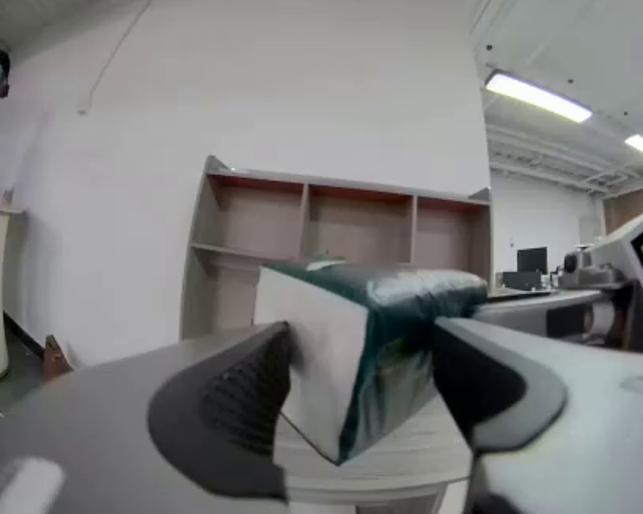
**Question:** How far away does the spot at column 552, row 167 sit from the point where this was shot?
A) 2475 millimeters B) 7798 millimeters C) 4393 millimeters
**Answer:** A) 2475 millimeters

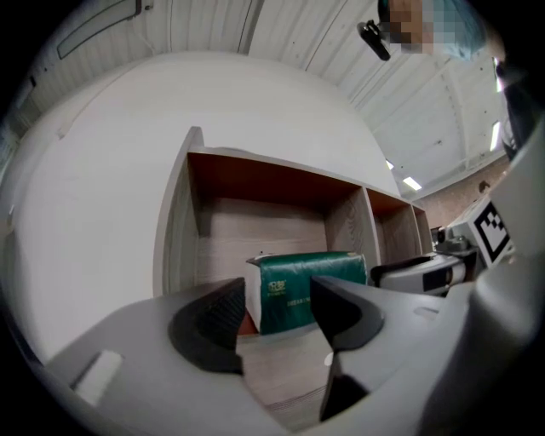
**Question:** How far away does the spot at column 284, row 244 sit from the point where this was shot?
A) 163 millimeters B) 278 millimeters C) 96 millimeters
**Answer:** B) 278 millimeters

